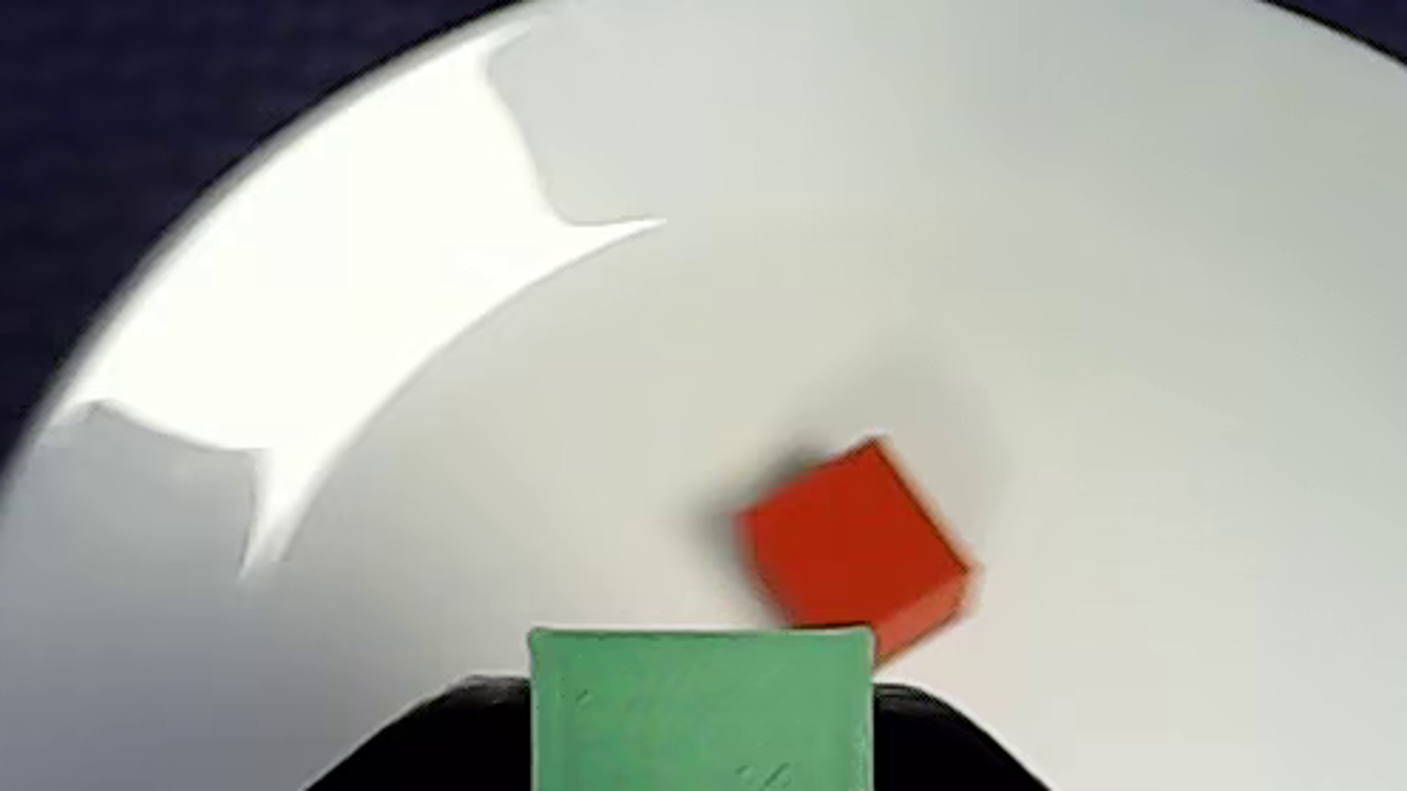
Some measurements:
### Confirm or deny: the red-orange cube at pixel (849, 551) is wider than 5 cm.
nope

